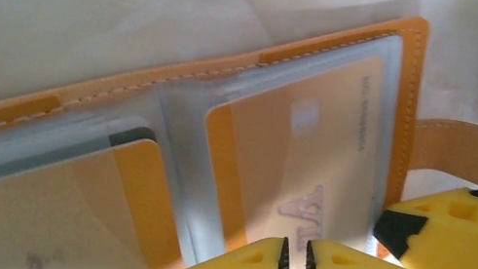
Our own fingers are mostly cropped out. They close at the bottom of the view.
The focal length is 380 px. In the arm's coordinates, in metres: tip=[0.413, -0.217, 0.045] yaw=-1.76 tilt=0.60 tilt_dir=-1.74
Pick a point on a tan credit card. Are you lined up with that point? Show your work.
Tan credit card: at (294, 147)
Where the gripper would land, going straight down: (270, 226)
Error right in the picture: about 0.007 m
Error up in the picture: about 0.022 m
Picture right, in the arm's axes = (cos(yaw), sin(yaw)) = (cos(-1.76), sin(-1.76)) = (-0.188, -0.982)
Picture up, in the arm's axes = (-sin(yaw), cos(yaw)) = (0.982, -0.188)
Move = error right * picture right + error up * picture up = 0.007 * (-0.188, -0.982) + 0.022 * (0.982, -0.188) = (0.020, -0.011) m
Goal = tip + move = (0.413, -0.217) + (0.020, -0.011) = (0.433, -0.228) m
Length of the move = sqrt(0.020^2 + (-0.011)^2) = 0.023 m
Lined up (within 0.02 m)? 0.023 >= 0.02, so no
